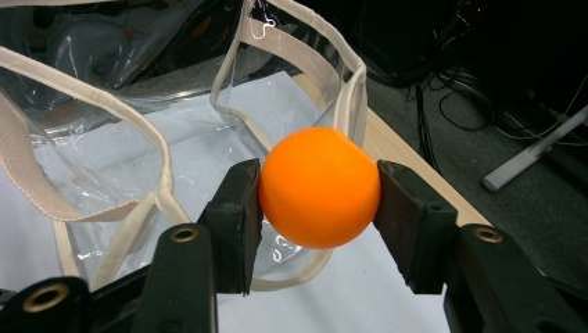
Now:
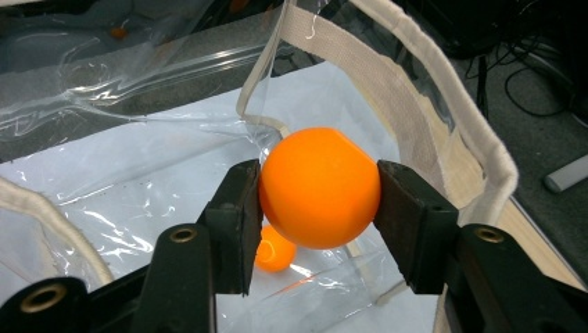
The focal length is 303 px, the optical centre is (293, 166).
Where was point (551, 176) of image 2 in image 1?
[487, 178]
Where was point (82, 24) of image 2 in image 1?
[108, 21]
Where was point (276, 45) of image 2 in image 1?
[237, 46]
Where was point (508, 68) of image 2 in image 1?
[439, 93]
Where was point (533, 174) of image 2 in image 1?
[472, 177]
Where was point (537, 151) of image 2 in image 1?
[473, 159]
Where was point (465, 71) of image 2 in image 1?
[405, 97]
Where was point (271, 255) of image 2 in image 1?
hidden
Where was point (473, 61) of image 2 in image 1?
[411, 89]
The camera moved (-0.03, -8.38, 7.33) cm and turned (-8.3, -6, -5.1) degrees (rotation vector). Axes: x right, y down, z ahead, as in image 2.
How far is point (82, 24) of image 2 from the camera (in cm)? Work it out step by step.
In image 1: (108, 21)
Lens distortion: small
With the camera's turn undone = (108, 21) rotated by (8.3, 6, 5.1) degrees = (151, -43)
Shift in x = 151 - 82 = 69 px
Pixels from centre = 151 - 293 = -142 px
Depth = (focal length * move right - pixels from centre * move ahead) / shift = (303 * (-0.03) - (-142) * 7.33) / 69 = (-9.09 - (-1040.86)) / 69 = 1031.77 / 69 = 15.0 cm
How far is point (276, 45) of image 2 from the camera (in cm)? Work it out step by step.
In image 1: (237, 46)
Lens distortion: small
With the camera's turn undone = (237, 46) rotated by (8.3, 6, 5.1) degrees = (280, -10)
Shift in y = -10 - 45 = -55 px
Pixels from centre = -10 - 166 = -176 px
Depth = (focal length * move down - pixels from centre * move ahead) / shift = (303 * (-8.38) - (-176) * 7.33) / (-55) = (-2539.14 - (-1290.08)) / (-55) = -1249.06 / (-55) = 22.7 cm
